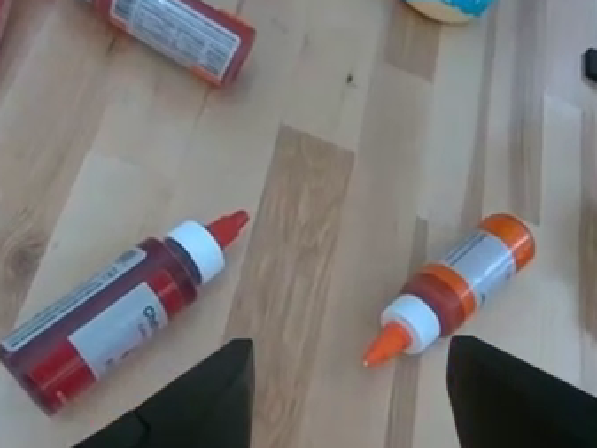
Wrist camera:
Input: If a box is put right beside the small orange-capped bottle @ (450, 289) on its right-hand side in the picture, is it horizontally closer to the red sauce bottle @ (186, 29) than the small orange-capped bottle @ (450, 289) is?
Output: no
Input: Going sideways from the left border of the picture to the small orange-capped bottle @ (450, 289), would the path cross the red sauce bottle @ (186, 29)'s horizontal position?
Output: yes
